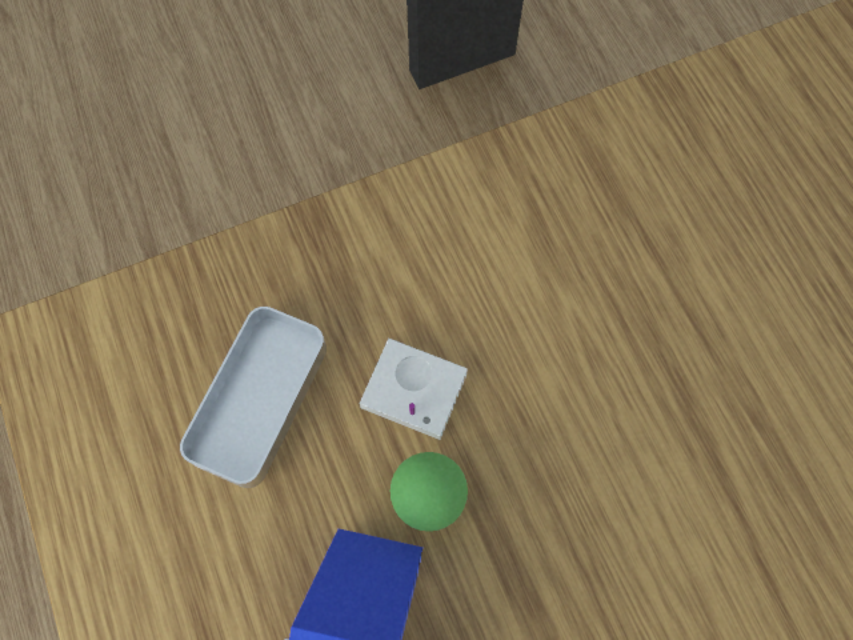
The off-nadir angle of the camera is 20°.
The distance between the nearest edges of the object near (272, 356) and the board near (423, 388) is 5.2 centimetres.
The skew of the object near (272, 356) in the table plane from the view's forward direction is 24°.
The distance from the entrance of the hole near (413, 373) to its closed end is 0.5 centimetres.
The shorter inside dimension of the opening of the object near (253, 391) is 7.2 centimetres.
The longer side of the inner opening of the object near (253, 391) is 15.3 centimetres.
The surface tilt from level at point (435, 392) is 1°.
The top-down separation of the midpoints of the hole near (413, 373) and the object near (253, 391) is 14.6 centimetres.
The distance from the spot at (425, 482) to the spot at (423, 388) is 10.4 centimetres.
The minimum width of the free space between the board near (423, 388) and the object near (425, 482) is 2.1 centimetres.
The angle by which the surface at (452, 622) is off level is 0°.
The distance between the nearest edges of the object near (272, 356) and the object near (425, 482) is 11.0 centimetres.
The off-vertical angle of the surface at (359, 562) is 34°.
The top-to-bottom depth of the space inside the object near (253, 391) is 2.5 centimetres.
